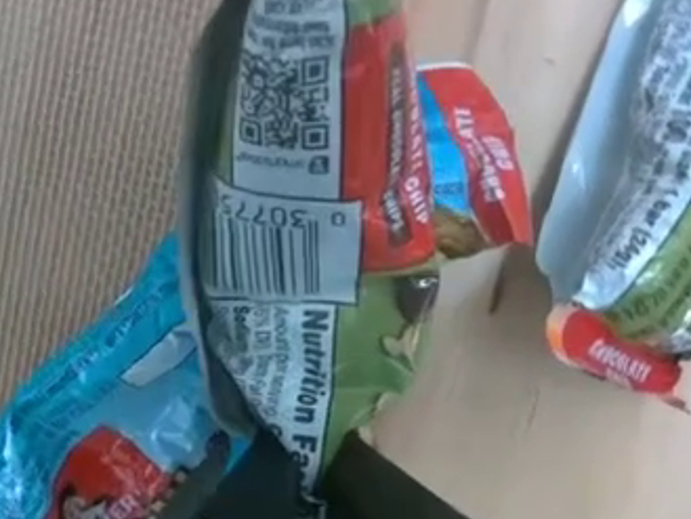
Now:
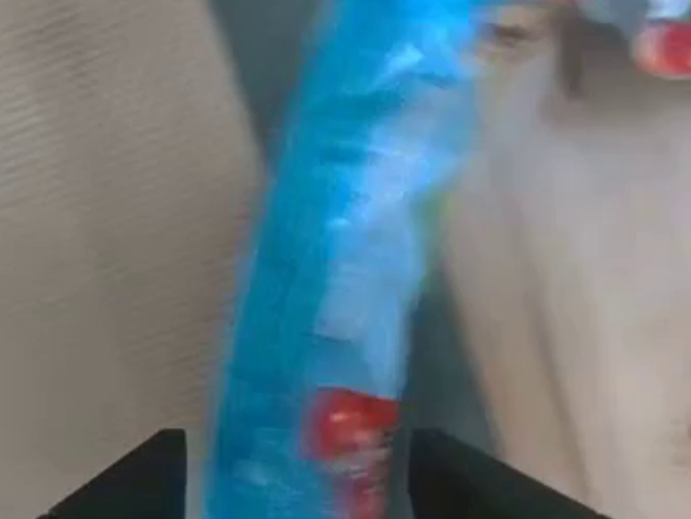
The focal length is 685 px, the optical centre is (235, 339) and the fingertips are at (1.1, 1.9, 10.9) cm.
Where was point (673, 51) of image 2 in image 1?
[575, 334]
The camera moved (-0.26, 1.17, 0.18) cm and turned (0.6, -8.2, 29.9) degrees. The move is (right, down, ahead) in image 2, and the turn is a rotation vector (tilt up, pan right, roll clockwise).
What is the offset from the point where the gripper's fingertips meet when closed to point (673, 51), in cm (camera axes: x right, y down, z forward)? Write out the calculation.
Same point in image 1: (575, 334)
Lens distortion: small
Corrected for the turn = (575, 334) rotated by (-0.6, 8.2, -29.9) degrees = (651, 132)
Parallax in y = 132 - 51 = 81 px
Pixels from centre = 132 - 339 = -207 px
Depth = (focal length × move down - pixels from centre × move ahead) / parallax = (685 × 1.17 - (-207) × 0.18) / 81 = (801.45 - (-37.26)) / 81 = 838.71 / 81 = 10.4 cm
Right of the camera = (x - centre x) × depth / focal length = (673 - 235) × 10.4 / 685 = 6.6 cm
Down from the camera = (y - centre y) × depth / focal length = (51 - 339) × 10.4 / 685 = -4.4 cm
Offset = (right, down, depth) - fingertips = (6.6, -4.4, 10.4) - (1.1, 1.9, 10.9) = (5.5, -6.3, -0.5) cm
Between the fingers? no
